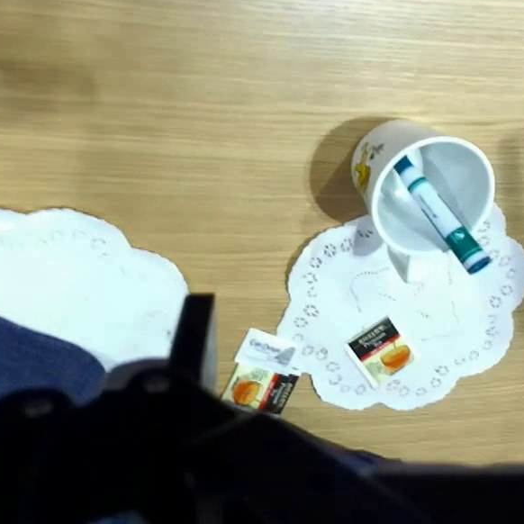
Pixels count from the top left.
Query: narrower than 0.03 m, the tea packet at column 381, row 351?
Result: no
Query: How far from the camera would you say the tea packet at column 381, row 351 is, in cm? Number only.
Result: 64
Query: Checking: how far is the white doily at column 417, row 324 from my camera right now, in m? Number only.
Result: 0.64
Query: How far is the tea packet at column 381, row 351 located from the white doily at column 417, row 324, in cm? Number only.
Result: 4
